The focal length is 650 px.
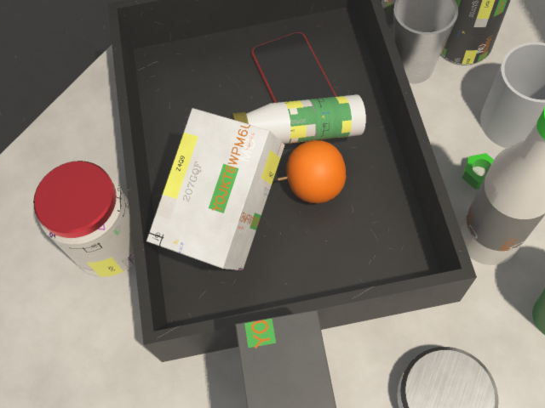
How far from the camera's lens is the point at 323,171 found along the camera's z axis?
0.642 metres

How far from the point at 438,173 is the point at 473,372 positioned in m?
0.185

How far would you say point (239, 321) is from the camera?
0.571 m

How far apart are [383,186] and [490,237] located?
0.136 m

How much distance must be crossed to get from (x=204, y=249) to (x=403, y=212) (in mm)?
233

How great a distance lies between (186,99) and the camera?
0.762 m

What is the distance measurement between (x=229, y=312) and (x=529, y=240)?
0.314m

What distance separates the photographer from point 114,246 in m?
0.620

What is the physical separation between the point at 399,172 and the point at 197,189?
245mm

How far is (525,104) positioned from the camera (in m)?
0.637

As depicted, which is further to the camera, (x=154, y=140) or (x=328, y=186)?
(x=154, y=140)

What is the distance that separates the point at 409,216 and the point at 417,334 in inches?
4.91

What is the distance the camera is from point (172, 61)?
2.584 feet

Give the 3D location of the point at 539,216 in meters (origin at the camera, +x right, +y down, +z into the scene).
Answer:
(0.227, 0.010, 0.553)

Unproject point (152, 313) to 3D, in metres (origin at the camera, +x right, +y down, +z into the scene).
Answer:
(-0.108, 0.099, 0.585)

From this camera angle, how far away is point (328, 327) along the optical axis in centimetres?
63.7

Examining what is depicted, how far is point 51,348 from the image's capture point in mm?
648

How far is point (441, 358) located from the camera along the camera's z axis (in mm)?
586

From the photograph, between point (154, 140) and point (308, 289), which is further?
point (154, 140)

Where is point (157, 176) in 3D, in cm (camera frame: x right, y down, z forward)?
(-12.8, -3.1, 72.1)
